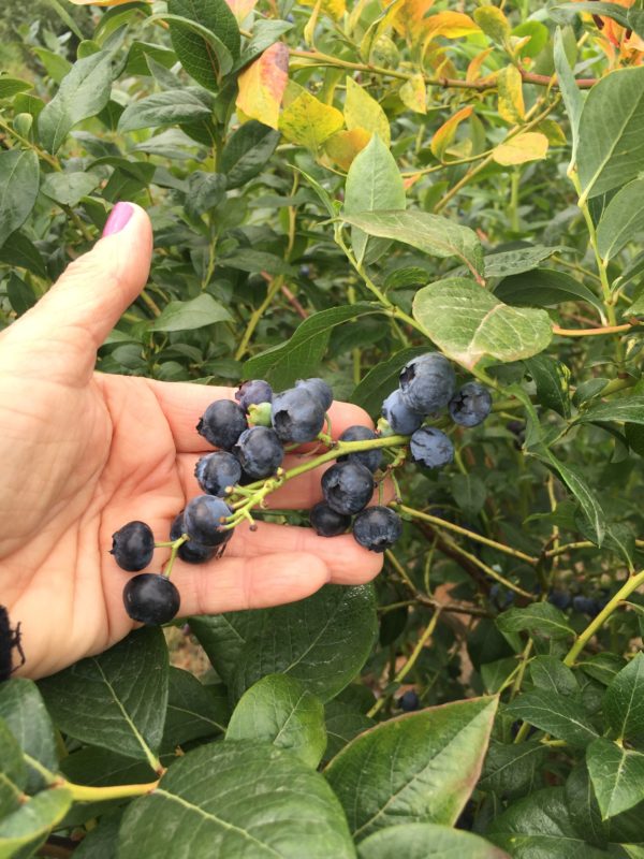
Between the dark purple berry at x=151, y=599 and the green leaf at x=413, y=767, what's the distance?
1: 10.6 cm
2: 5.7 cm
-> 1
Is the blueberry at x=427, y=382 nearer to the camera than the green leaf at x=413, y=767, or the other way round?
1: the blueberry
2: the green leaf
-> 2
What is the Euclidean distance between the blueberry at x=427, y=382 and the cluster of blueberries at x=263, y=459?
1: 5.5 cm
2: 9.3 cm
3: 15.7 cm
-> 1
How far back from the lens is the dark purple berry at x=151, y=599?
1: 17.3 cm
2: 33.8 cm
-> 2
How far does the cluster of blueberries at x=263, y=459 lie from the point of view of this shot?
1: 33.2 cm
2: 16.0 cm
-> 1
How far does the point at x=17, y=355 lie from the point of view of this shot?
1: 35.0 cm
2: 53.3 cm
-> 1
